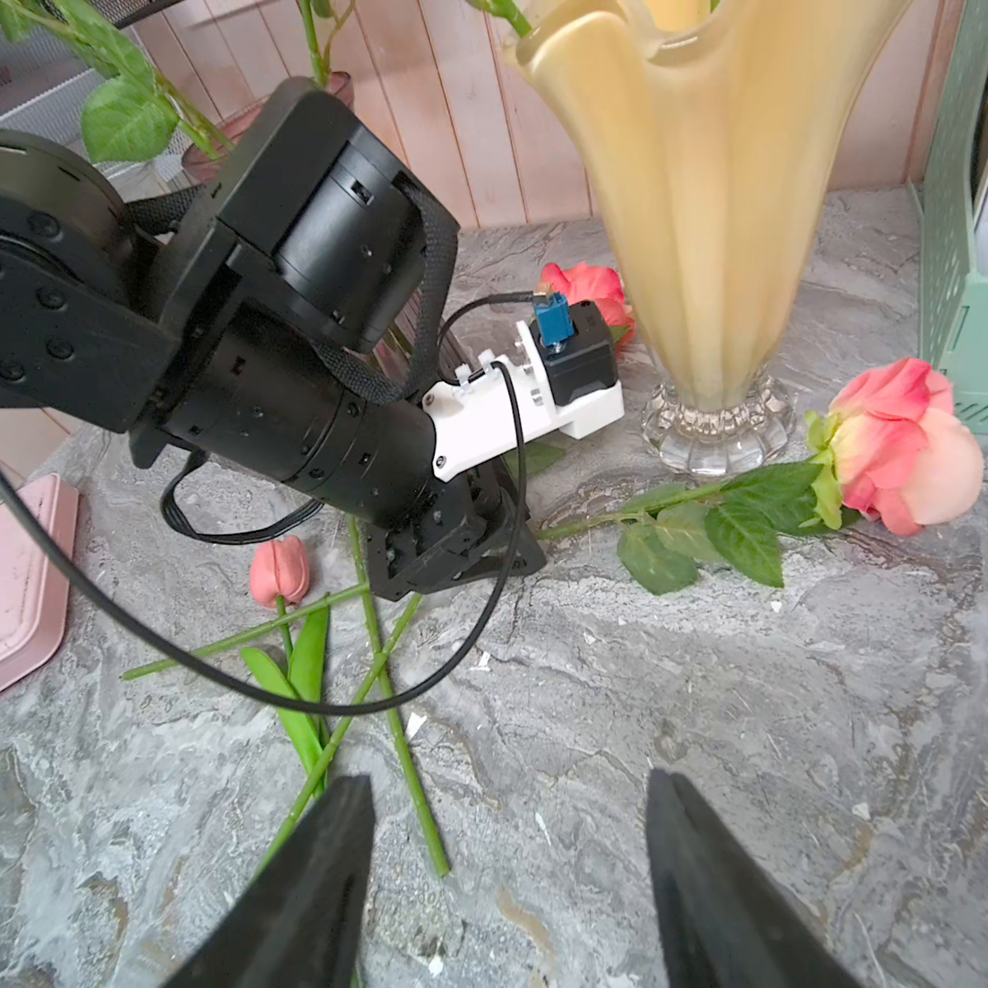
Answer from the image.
Q: In the camera image, if the gripper moves a little to the right, is it moving toward or away from the yellow vase?
A: Toward.
Q: A vertical line starts at the photo's centre and slides sideways. To cross the yellow vase before reaching a side edge, which way should it slide, left or right?
A: Right.
